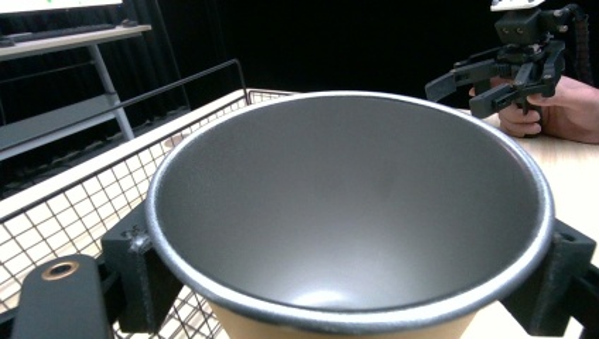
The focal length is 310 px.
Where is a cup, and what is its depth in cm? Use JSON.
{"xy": [346, 212], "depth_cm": 11.7}
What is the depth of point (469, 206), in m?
0.077
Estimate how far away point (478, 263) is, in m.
0.071
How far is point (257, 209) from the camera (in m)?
0.102
